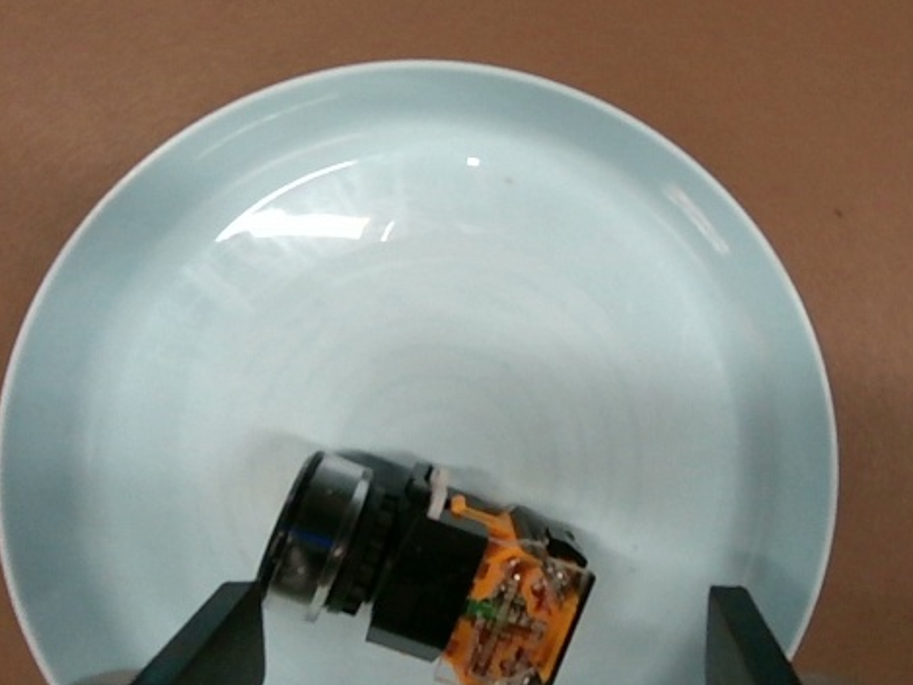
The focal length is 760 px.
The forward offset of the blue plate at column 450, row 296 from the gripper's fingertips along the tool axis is 2.4 centimetres.
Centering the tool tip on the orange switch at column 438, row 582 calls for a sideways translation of 0.9 centimetres left.
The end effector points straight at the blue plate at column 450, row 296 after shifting 0.9 centimetres left and 7.1 centimetres up.
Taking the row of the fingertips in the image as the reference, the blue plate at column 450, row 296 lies above it.
